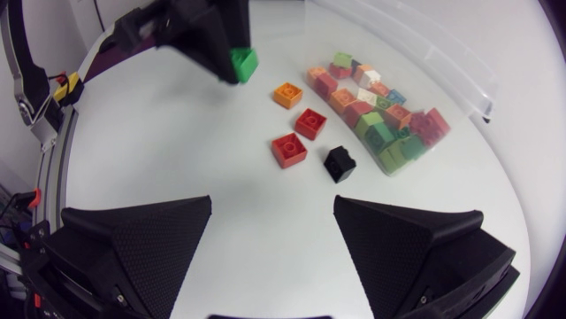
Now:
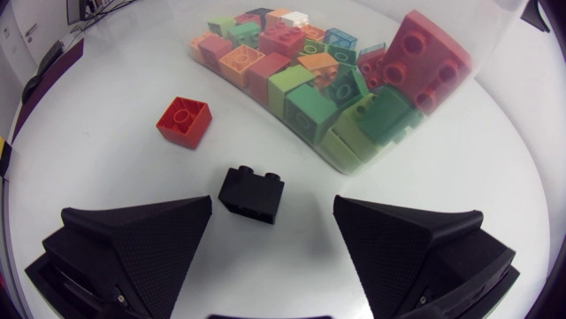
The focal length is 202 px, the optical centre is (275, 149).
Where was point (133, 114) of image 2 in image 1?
[262, 105]
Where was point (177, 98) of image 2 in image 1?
[306, 108]
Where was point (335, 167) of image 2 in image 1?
[383, 170]
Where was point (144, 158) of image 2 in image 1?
[274, 136]
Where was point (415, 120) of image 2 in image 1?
[423, 151]
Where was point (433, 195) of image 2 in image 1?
[431, 203]
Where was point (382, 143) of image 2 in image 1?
[409, 159]
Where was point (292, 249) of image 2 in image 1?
hidden
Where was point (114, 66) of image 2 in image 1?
hidden
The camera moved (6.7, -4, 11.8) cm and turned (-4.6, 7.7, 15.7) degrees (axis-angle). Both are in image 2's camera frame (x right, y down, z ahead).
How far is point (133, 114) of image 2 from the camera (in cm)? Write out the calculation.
In image 1: (262, 105)
Lens distortion: too large to triangulate
Depth by eye ~ 16.8 cm
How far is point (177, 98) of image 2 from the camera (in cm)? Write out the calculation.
In image 1: (306, 108)
Lens distortion: too large to triangulate
Depth by eye ~ 14.7 cm
